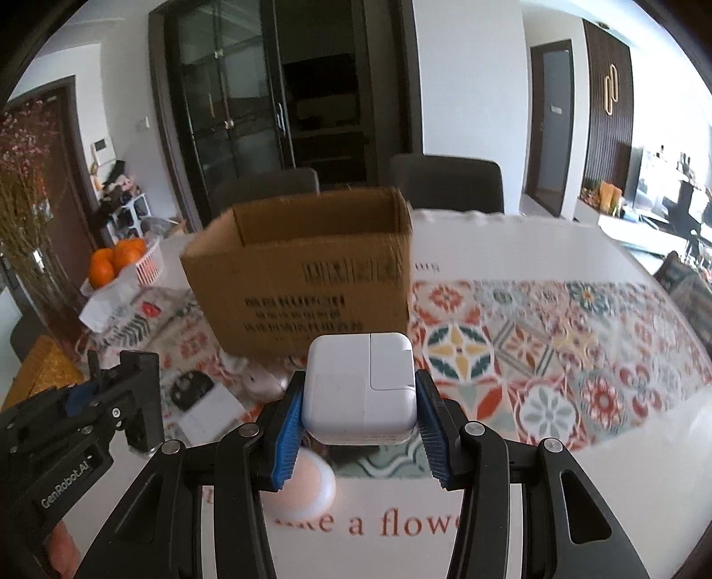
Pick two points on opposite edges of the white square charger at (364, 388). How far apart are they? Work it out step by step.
Real span ≈ 4.2 cm
Endpoints: (303, 391), (415, 387)
Apparent span = √((415 − 303)² + (391 − 387)²) = 112 px
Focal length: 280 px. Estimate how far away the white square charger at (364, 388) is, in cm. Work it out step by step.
Distance from the camera = focal length × real span ÷ apparent span = 280 × 4.2 ÷ 112 = 10.5 cm
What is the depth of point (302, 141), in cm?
286.6
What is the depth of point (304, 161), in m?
3.027
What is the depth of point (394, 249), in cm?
21.5
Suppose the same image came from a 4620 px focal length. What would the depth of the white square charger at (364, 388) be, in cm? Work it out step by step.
Distance from the camera = focal length × real span ÷ apparent span = 4620 × 4.2 ÷ 112 = 173.2 cm
